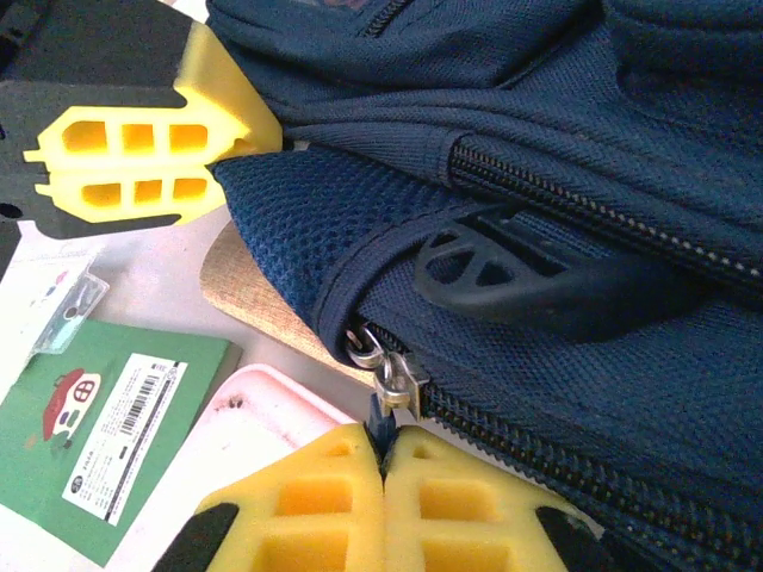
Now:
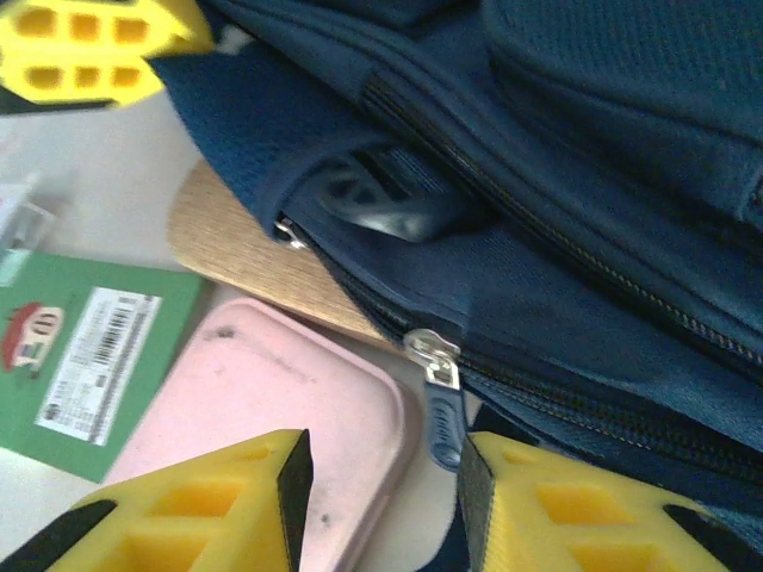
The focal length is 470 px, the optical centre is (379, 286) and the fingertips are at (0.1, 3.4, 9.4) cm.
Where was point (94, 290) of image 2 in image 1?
[131, 356]
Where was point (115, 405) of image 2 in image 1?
[131, 480]
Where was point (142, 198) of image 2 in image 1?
[185, 264]
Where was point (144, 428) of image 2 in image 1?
[151, 508]
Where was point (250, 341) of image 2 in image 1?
[259, 412]
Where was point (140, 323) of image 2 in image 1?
[165, 391]
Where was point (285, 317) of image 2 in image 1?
[297, 385]
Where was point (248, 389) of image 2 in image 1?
[250, 466]
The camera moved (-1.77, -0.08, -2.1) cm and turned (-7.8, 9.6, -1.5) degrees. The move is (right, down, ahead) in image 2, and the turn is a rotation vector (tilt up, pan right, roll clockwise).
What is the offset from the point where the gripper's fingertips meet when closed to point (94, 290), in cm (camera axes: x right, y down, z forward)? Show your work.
Same point in image 1: (131, 356)
Lens distortion: small
With the camera's turn undone = (131, 356) rotated by (7.8, -9.6, 1.5) degrees = (22, 287)
Disparity in x = 22 - 94 = -72 px
Pixels from centre = 22 - 379 = -357 px
Depth = (focal length * move right - pixels from centre * move ahead) / disparity = (470 * (-1.77) - (-357) * (-2.1)) / (-72) = (-831.9 - 749.7) / (-72) = -1581.6 / (-72) = 22.0 cm
Right of the camera = (x - centre x) * depth / focal length = (94 - 379) * 22.0 / 470 = -13.3 cm
Down from the camera = (y - centre y) * depth / focal length = (290 - 286) * 22.0 / 470 = 0.2 cm
From the fingertips = (right, down, depth) - fingertips = (-13.3, 0.2, 22.0) - (0.1, 3.4, 9.4) = (-13.4, -3.2, 12.6) cm
Would the fingertips close on that exact spot? no
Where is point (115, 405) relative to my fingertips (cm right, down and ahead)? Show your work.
Same point in image 1: (131, 480)
Lens distortion: small
With the camera's turn undone = (131, 480) rotated by (7.8, -9.6, 1.5) degrees = (30, 418)
Disparity in x = 30 - 115 = -85 px
Pixels from centre = 30 - 379 = -349 px
Depth = (focal length * move right - pixels from centre * move ahead) / disparity = (470 * (-1.77) - (-349) * (-2.1)) / (-85) = (-831.9 - 732.9) / (-85) = -1564.8 / (-85) = 18.4 cm
Right of the camera ~ -10.5 cm
Down from the camera ~ 4.7 cm
From the fingertips = (right, down, depth) - fingertips = (-10.5, 4.7, 18.4) - (0.1, 3.4, 9.4) = (-10.6, 1.3, 9.0) cm
Would the fingertips close on that exact spot? no
